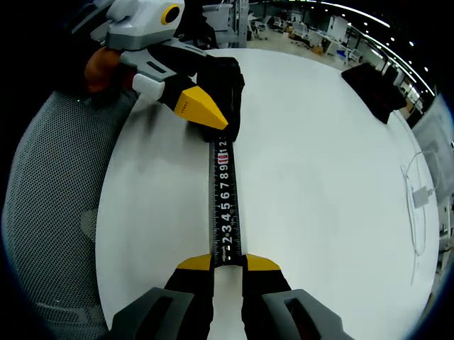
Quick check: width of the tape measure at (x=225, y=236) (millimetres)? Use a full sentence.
Side to side, the width of the tape measure at (x=225, y=236) is about 23 millimetres.
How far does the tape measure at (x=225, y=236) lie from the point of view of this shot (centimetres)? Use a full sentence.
The depth of the tape measure at (x=225, y=236) is 11 centimetres.
